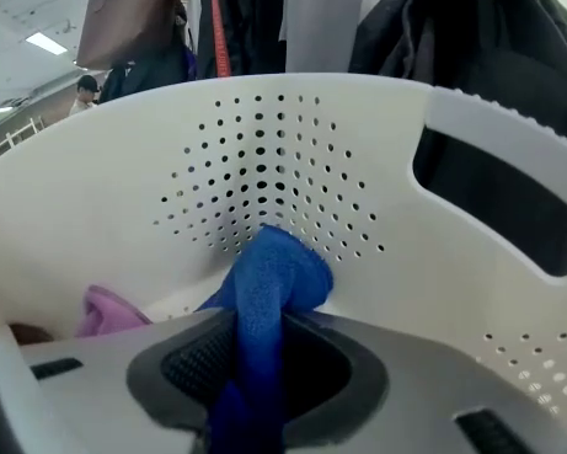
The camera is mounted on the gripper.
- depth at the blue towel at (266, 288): 10.0 cm.
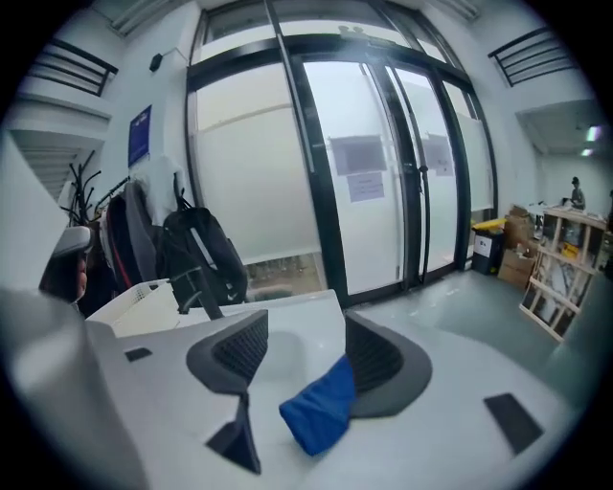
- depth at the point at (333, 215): 105.6 cm.
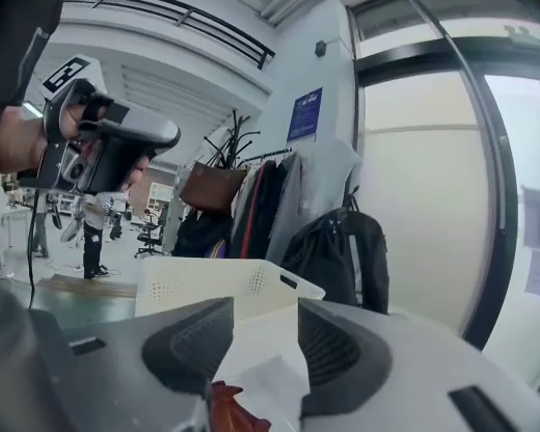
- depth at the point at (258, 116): 175.6 cm.
